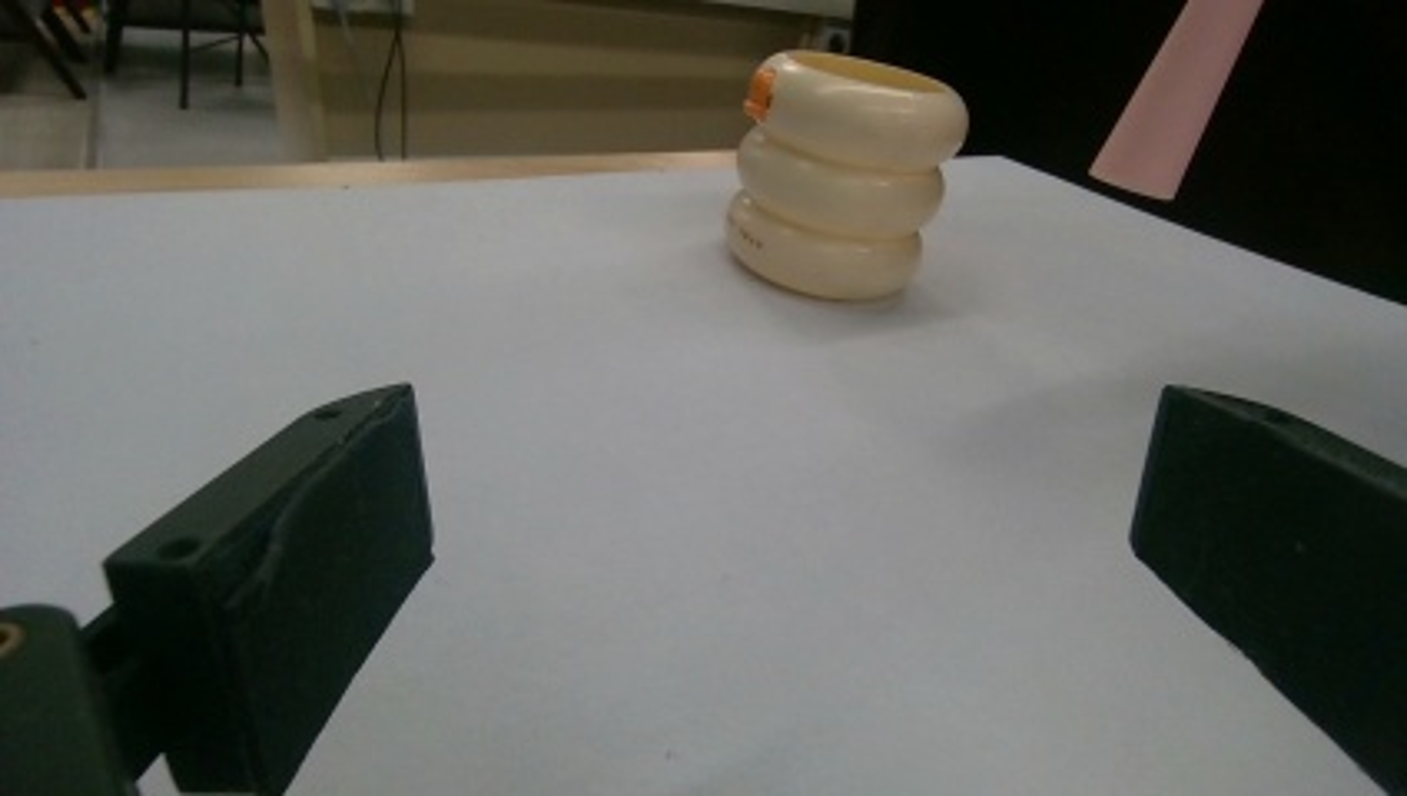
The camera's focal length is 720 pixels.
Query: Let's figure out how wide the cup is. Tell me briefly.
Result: The estimated width of the cup is 10 centimeters.
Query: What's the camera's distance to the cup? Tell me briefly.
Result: The distance from the camera to the cup is 32 centimeters.
